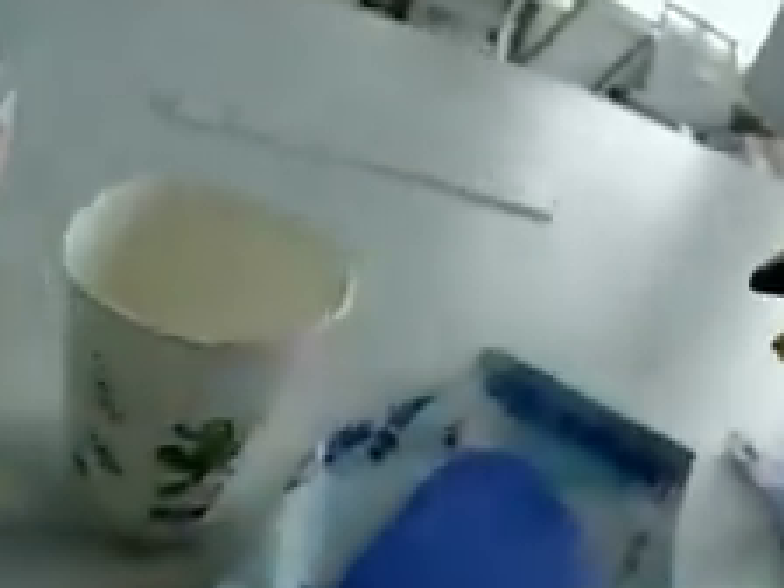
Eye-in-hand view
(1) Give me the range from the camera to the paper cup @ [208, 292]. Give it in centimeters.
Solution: 20.5 cm.
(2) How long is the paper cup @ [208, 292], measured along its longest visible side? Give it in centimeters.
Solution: 8.7 cm.
